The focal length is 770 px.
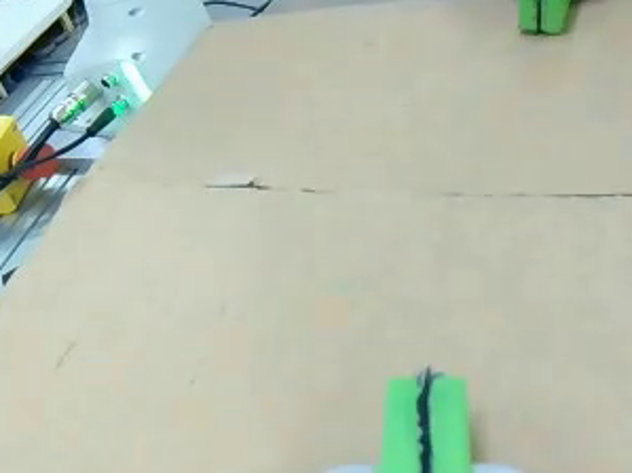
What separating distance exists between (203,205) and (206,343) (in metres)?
0.057

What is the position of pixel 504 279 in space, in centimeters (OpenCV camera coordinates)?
(4.5, 1.1, 17.8)

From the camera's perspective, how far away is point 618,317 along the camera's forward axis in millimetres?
160

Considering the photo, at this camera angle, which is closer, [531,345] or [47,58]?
[531,345]

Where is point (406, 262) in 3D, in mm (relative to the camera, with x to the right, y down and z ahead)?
(23, 7, 192)

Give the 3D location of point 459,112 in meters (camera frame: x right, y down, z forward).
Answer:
(0.046, -0.040, 0.239)

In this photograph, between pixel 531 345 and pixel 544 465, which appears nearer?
pixel 544 465

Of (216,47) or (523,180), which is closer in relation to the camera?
(523,180)

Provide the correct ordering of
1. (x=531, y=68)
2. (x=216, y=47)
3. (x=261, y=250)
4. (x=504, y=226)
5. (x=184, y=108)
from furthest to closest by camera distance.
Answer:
(x=216, y=47) > (x=184, y=108) > (x=531, y=68) > (x=261, y=250) > (x=504, y=226)

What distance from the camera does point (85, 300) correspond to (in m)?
0.217

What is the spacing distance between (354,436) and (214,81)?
0.199 metres

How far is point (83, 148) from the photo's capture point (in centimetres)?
77.8

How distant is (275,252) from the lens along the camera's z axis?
0.209 metres

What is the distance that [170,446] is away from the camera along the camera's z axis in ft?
0.560

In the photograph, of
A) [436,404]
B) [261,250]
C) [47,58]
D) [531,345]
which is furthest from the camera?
[47,58]

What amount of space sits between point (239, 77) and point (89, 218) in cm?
10.0

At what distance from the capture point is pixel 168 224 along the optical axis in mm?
232

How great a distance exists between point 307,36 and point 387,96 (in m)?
0.078

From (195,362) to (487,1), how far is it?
20.3cm

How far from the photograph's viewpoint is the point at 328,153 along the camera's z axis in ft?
0.773

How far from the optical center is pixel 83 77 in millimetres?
765

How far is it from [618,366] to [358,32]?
0.670 ft

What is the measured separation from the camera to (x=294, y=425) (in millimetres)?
165
